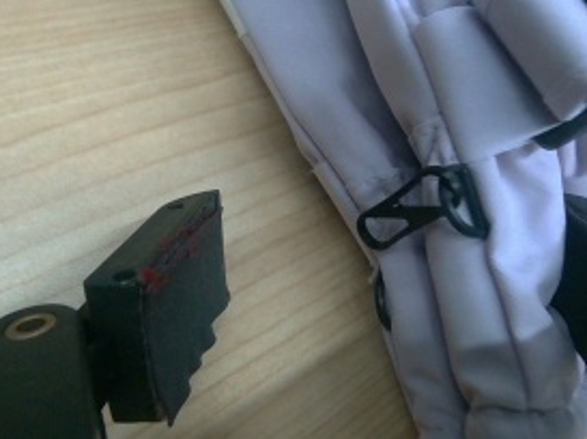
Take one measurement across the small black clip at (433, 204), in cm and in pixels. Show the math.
Real size ≈ 2.2 cm
Edges: (364, 212), (477, 199)
Apparent size = √((477 − 364)² + (212 − 199)²) = 114 px
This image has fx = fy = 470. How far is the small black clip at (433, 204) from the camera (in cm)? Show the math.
Depth = focal length × real size / apparent size = 470 × 2.2 / 114 = 9.1 cm
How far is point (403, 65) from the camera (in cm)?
8.9
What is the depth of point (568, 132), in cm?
7.9
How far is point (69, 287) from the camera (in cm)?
9.5
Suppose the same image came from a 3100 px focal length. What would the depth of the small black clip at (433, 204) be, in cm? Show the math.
Depth = focal length × real size / apparent size = 3100 × 2.2 / 114 = 59.8 cm
